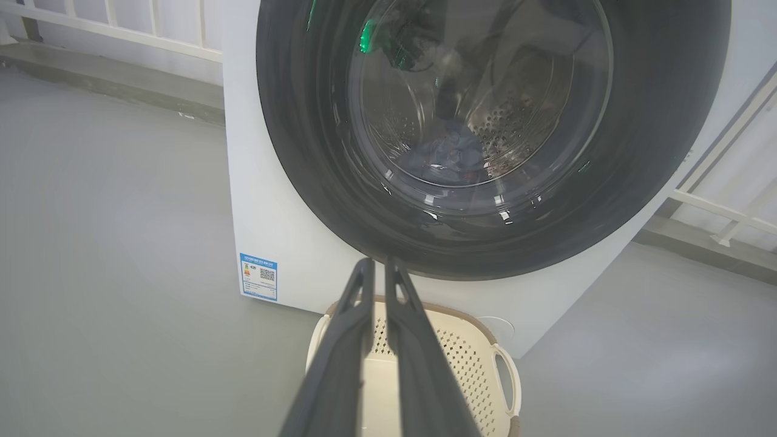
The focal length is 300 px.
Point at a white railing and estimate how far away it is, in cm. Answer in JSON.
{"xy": [98, 28], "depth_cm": 100.5}
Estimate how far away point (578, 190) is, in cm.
37.3
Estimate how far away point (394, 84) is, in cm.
36.4
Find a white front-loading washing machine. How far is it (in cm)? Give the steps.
Location: (400, 91)
Endpoints: (230, 178), (680, 178)
Apparent size = 680 − 230 = 450 px
True size ≈ 61.0 cm
Distance from the camera = focal length × true size ÷ apparent size = 300 × 61.0 ÷ 450 = 40.7 cm
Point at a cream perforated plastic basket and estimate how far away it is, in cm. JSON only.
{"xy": [468, 342], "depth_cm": 53.1}
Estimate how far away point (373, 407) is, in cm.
49.7
